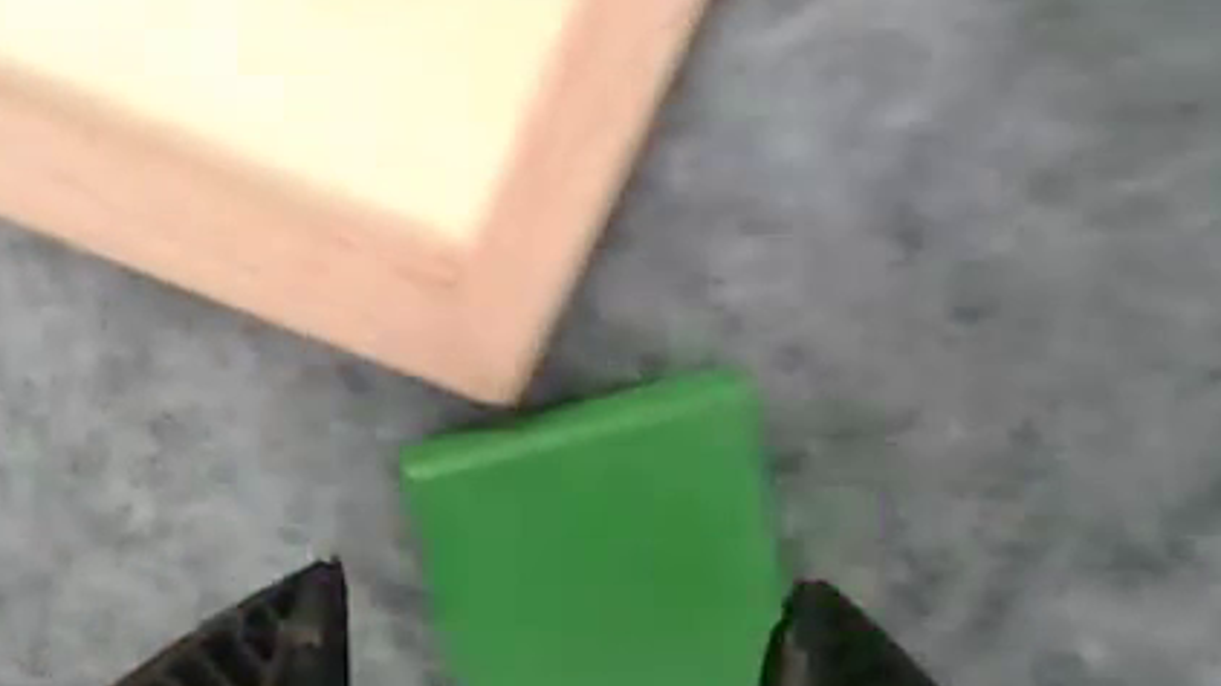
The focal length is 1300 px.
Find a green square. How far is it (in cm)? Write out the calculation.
Pixel: (600, 560)
Edge pixels: (433, 605), (775, 532)
Apparent size = sqrt((775 - 433)^2 + (605 - 532)^2) = 350 px
Real size: about 3.4 cm
Depth = focal length * real size / apparent size = 1300 * 3.4 / 350 = 12.6 cm
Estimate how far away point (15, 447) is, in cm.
13.3
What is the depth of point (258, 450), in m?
0.134
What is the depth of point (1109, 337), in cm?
13.5
